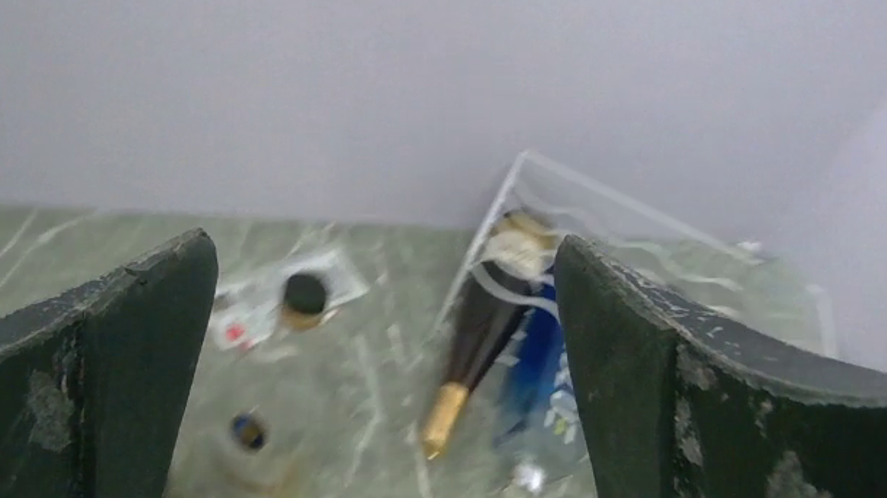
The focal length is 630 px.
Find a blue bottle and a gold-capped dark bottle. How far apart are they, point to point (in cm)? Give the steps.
Blue bottle: pixel (540, 442), depth ≈ 54.1 cm
Gold-capped dark bottle: pixel (520, 246), depth ≈ 71.7 cm
Difference in the image plane ≈ 15.0 cm
Depth difference = 71.7 - 54.1 = 17.6 cm
Straight-line distance = √(difference in the image plane² + depth difference²) = √(15.0² + 17.6²) = 23.1 cm
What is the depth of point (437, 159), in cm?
76.3
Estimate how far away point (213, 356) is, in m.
0.606
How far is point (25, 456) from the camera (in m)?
0.077
